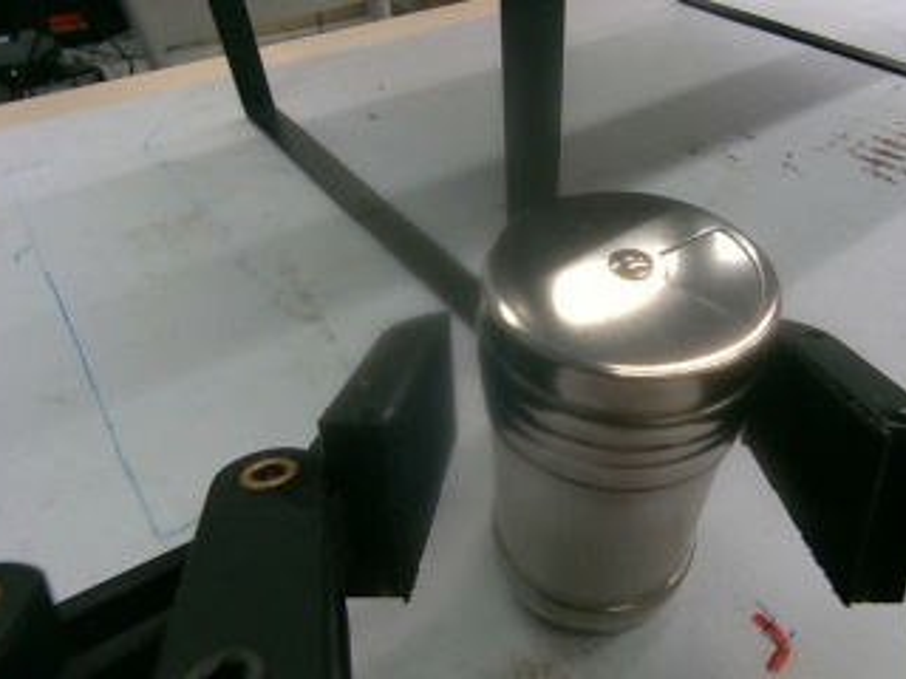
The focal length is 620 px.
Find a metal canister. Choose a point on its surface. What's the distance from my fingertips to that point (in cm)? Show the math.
Where the fingertips would meet: pixel (593, 381), depth ≈ 11.4 cm
Metal canister: pixel (629, 312), depth ≈ 6.9 cm
Forward = object depth − fingertip depth = 6.9 − 11.4 = -4.5 cm
Right of the fingertips ≈ 0.0 cm
Down from the fingertips ≈ -1.1 cm
Distance = √(forward² + right² + down²) = √((-4.5)² + 0.0² + (-1.1)²) = 4.6 cm
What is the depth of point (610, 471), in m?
0.073
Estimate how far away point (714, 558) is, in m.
0.139
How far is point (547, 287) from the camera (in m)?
0.071
